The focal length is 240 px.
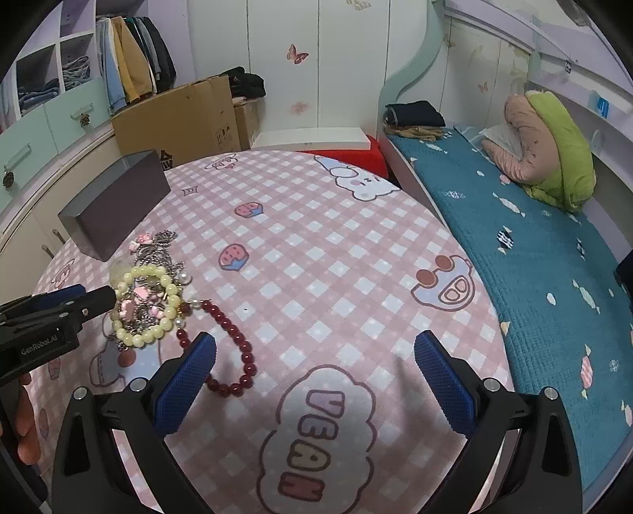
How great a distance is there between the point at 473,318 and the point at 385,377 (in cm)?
8.1

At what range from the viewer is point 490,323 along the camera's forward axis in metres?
0.14

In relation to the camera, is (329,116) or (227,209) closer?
(227,209)

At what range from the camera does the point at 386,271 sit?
182mm

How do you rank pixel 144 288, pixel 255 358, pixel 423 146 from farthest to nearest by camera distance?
pixel 423 146 > pixel 144 288 > pixel 255 358

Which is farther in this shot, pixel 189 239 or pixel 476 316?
pixel 189 239

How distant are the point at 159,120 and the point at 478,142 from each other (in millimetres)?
1629

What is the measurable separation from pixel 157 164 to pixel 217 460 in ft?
1.08

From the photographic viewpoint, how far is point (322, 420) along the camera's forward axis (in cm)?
11.4

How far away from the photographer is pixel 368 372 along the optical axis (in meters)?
0.13

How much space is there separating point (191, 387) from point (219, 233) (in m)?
0.17

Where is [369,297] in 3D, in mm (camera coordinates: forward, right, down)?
(168, 36, 23)

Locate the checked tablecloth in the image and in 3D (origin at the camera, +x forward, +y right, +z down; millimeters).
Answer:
(356, 245), at (201, 32, -16)

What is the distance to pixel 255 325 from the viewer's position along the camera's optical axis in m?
0.16

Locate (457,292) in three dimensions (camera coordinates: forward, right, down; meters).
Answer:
(0.166, 0.107, 0.021)

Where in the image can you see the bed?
(534,257)

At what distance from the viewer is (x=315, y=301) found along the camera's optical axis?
16.7 cm

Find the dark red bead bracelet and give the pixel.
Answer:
[234,348]

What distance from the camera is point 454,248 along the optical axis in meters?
0.20

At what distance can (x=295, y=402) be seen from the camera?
121 mm
